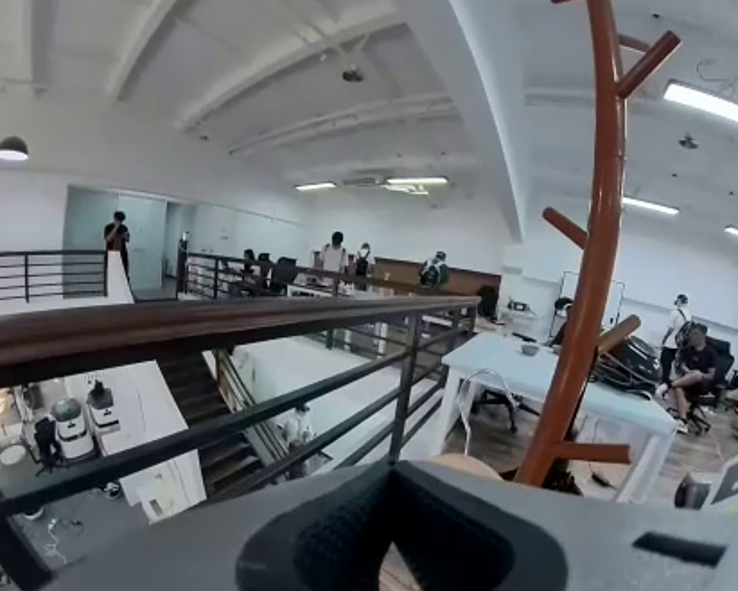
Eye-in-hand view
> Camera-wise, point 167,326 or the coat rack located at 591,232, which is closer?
The coat rack located at 591,232.
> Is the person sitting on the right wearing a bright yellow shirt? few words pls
No, the shirt is dark.
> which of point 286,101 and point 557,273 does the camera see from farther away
Point 557,273.
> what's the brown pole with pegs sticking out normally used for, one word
Hanging
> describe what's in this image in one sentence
A wide-angle view of the upper level of a white-walled office or workshop, with railings, a staircase going down, white tables and several people standing or sitting around.
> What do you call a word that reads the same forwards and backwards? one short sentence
It's called a palindrome.
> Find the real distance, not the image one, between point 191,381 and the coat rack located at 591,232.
4.82 metres.
